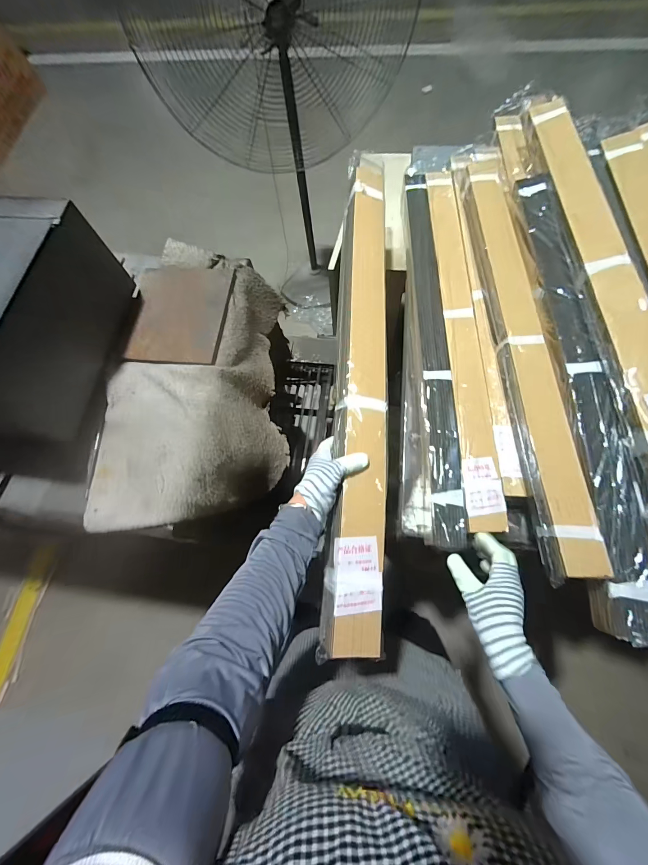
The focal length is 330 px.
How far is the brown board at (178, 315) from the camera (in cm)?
59.5
